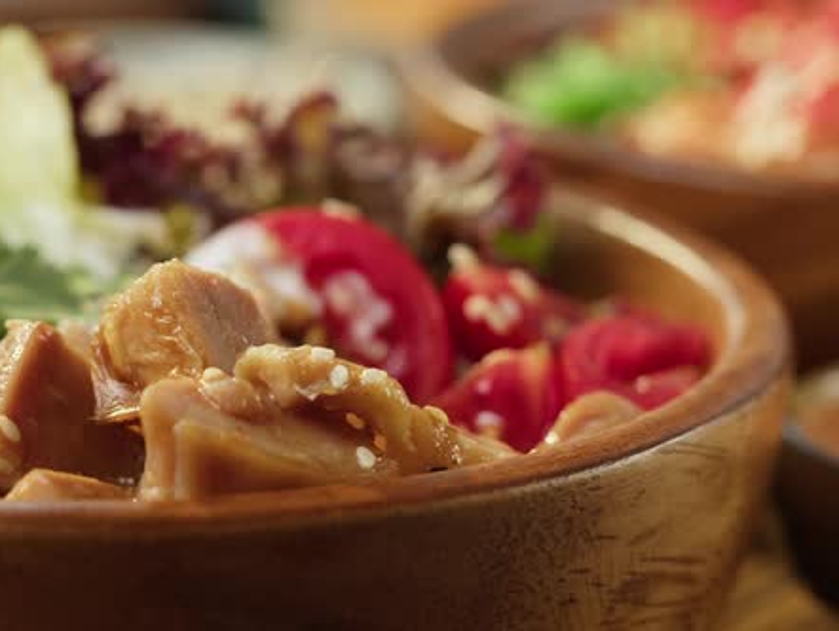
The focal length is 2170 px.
Q1. nearer the camera? the red tomato slice seen at 371,297 or the frilly lettuce seen at 23,162
A1. red tomato slice

Q2. Work out how long the glazed meat piece seen at 291,428 is. Give it in metres. No need to be exact.
A2. 0.04

